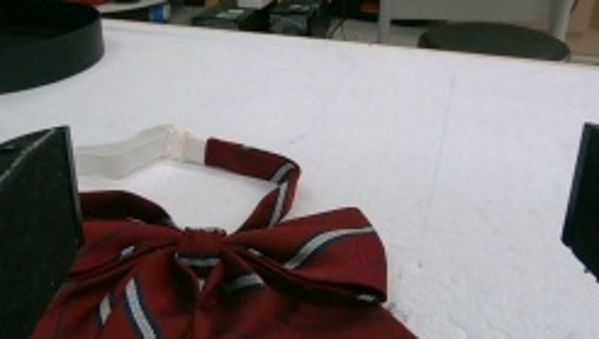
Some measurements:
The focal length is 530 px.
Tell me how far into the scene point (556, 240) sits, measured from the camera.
8.6 inches.

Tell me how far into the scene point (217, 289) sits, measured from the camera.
7.2 inches.

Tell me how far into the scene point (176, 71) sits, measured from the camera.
15.1 inches.

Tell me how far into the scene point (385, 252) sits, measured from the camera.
8.2 inches.

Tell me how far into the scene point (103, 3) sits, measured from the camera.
113.4 inches.

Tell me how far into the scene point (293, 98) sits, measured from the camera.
13.4 inches.

